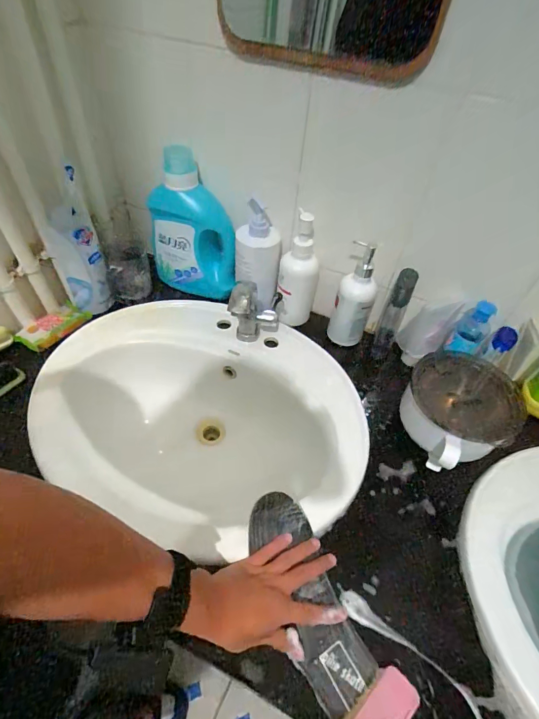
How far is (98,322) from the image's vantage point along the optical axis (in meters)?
0.680

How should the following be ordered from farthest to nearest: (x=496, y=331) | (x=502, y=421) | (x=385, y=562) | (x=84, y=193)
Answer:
(x=84, y=193) → (x=496, y=331) → (x=502, y=421) → (x=385, y=562)

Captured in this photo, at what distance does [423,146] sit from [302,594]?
606 millimetres

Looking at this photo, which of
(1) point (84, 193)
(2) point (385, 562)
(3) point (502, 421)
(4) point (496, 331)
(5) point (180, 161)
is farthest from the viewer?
(1) point (84, 193)

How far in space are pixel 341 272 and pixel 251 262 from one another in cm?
16.7

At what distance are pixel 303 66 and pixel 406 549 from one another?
65.6 centimetres

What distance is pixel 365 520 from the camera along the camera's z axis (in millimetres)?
501

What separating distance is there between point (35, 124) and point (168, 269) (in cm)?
36.2

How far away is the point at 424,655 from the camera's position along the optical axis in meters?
0.411

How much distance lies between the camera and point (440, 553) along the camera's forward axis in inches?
18.94

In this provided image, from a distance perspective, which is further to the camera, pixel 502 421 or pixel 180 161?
pixel 180 161

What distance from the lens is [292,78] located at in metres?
0.507

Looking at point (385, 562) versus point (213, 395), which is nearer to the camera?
point (385, 562)

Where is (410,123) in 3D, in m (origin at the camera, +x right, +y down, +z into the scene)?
(0.190, -0.317, 0.490)

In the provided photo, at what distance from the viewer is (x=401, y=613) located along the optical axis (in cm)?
43.4

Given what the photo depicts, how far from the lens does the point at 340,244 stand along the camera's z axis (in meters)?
0.630

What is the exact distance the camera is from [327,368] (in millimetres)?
653

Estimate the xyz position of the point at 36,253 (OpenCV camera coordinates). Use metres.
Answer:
(-0.416, -0.190, 0.651)

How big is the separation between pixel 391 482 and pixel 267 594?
0.791ft

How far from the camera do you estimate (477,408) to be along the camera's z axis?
53.6cm

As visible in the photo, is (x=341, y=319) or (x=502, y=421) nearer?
(x=502, y=421)

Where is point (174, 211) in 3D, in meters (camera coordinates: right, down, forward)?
(-0.172, -0.269, 0.665)

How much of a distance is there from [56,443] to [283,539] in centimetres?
35.9
